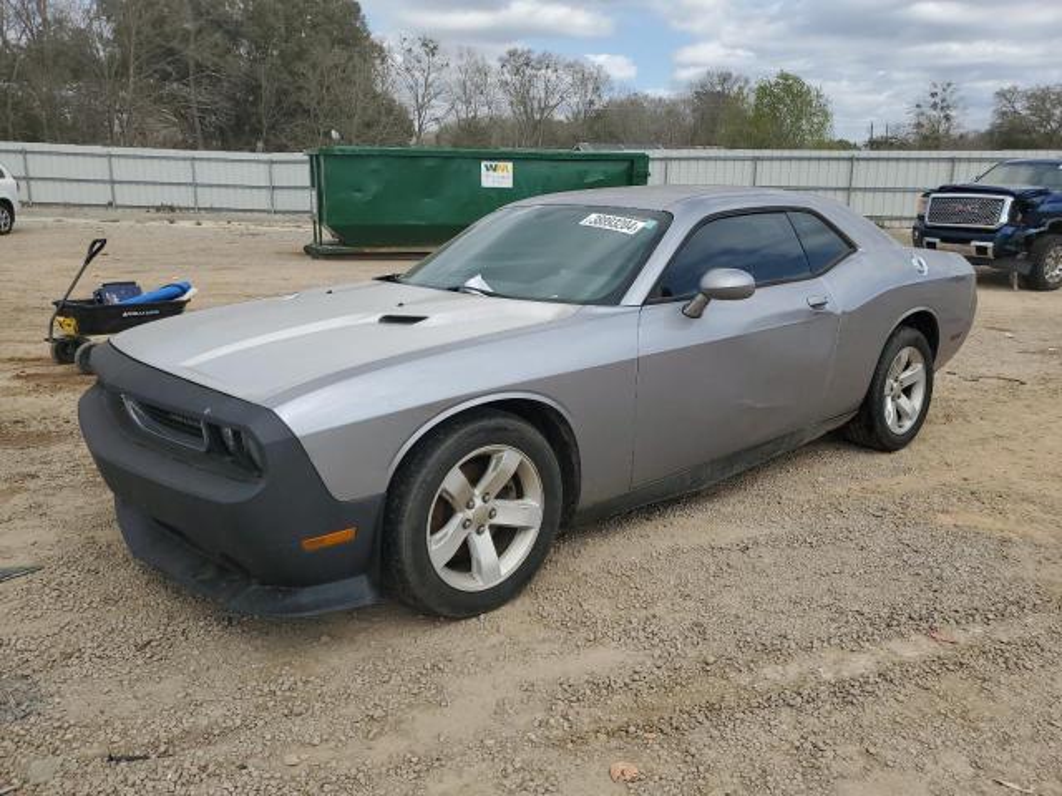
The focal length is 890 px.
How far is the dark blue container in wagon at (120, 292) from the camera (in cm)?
673.4
